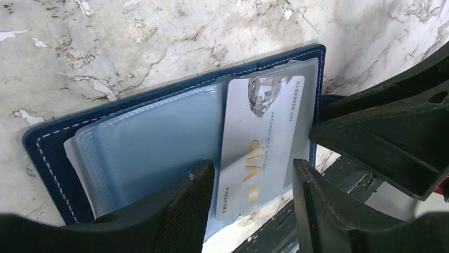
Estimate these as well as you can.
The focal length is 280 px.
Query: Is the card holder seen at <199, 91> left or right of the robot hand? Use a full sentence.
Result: To center on the card holder seen at <199, 91>, the arm must translate left.
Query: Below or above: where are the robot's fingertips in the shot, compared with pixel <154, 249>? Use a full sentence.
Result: In the shot, the robot's fingertips are above pixel <154, 249>.
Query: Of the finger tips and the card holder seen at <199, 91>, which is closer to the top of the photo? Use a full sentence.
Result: The card holder seen at <199, 91> is nearer the top of the photo than the finger tips.
